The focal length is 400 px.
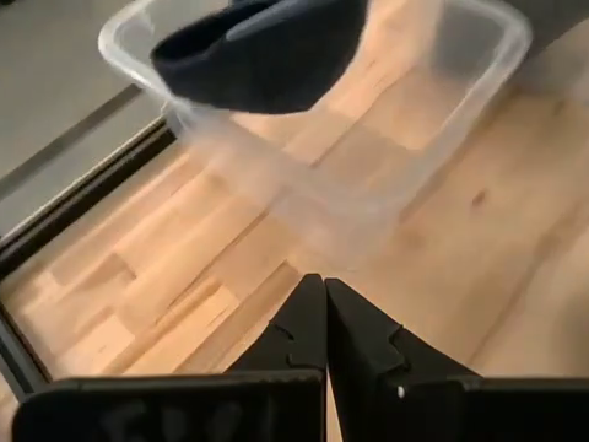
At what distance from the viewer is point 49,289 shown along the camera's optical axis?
359mm

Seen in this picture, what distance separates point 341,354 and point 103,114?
1.866m

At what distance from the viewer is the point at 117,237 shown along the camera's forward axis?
0.377m

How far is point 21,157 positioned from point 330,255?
1747mm

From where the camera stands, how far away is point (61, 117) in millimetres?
1701

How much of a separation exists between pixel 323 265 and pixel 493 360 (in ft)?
0.490

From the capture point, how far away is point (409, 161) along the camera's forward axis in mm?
385

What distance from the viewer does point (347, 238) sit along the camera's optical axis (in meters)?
0.354

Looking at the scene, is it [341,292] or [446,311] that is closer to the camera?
[341,292]

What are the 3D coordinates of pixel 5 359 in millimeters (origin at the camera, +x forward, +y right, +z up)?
(317, -235, -112)

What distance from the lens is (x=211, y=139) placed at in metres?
0.420

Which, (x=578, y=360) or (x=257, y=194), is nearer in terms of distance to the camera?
(x=578, y=360)

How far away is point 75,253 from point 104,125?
1473 mm

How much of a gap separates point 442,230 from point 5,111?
2059mm

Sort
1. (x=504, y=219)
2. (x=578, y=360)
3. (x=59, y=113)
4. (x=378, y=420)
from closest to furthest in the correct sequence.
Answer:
(x=378, y=420) < (x=578, y=360) < (x=504, y=219) < (x=59, y=113)

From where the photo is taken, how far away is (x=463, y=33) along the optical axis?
1.292 ft

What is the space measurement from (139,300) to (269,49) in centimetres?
24.5

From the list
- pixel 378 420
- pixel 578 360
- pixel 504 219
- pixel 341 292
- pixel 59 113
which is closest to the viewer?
pixel 378 420

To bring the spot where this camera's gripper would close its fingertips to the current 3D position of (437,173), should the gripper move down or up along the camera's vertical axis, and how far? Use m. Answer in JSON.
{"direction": "up", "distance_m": 0.065}

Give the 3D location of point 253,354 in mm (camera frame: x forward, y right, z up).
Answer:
(65, -7, -22)

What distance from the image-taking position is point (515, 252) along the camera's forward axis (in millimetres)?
333

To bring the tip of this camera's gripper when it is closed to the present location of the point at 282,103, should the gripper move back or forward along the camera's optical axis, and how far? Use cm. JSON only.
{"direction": "forward", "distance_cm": 12.5}

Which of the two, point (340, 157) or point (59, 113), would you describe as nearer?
point (340, 157)

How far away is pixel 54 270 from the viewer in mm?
367

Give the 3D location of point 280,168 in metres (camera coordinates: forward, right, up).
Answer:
(0.396, -0.014, 0.052)

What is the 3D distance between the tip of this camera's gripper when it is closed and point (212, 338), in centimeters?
24.1

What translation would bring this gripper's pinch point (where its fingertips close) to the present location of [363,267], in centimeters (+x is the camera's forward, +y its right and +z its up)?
(23.1, 5.0, -1.9)
